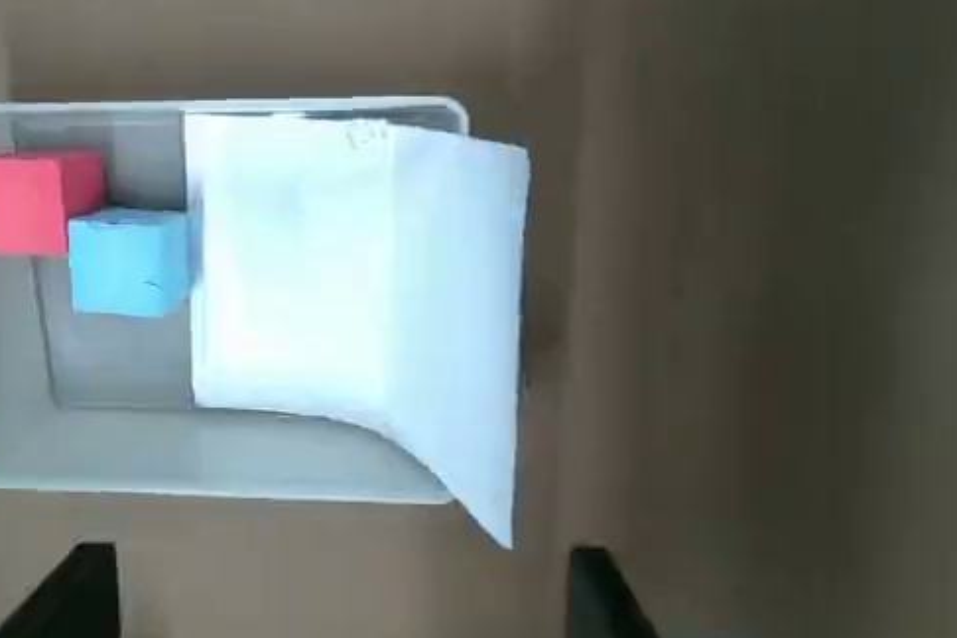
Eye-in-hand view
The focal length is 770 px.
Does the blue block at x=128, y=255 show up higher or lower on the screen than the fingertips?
higher
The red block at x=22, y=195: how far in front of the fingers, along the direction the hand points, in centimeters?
33.0 cm
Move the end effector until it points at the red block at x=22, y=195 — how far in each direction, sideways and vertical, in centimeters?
left by 22.6 cm, up by 8.1 cm
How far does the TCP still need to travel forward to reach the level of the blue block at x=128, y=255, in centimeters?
33.3 cm
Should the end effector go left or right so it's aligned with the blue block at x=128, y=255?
left
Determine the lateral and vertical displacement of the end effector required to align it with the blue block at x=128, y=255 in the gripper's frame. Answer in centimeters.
left by 16.1 cm, up by 4.4 cm
